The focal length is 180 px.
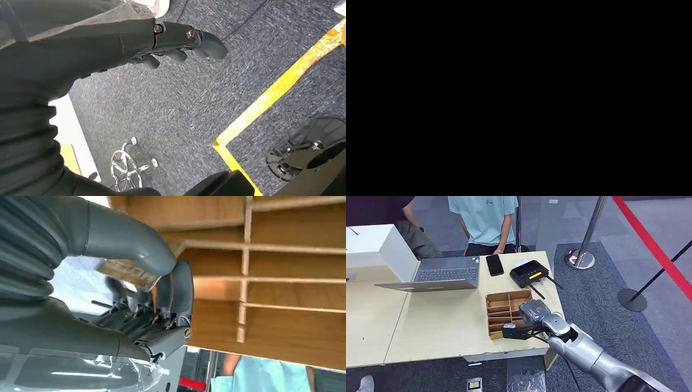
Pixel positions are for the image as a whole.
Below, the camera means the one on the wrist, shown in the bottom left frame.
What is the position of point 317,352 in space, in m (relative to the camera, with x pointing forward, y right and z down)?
(0.168, 0.138, 0.055)

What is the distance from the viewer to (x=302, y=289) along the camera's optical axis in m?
0.155

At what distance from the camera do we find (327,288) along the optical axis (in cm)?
14.7

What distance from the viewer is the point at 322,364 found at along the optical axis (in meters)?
0.162

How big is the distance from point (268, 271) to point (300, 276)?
0.024 m

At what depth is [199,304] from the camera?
0.247m

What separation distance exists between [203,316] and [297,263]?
0.398ft

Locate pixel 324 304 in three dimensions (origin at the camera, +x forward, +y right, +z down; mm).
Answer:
(142, 123, 7)

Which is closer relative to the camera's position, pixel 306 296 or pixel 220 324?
pixel 306 296

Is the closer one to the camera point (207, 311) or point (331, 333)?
point (331, 333)

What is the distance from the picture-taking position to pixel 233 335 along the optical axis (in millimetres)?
205

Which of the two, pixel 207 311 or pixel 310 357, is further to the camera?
pixel 207 311

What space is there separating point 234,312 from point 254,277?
7.6 centimetres

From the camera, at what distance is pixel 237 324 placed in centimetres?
20.7

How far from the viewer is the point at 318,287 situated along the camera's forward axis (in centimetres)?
15.1

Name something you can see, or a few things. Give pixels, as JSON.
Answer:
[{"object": "thin brown card", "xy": [127, 273]}]

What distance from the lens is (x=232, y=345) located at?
7.86 inches

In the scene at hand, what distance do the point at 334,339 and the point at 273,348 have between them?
54 mm
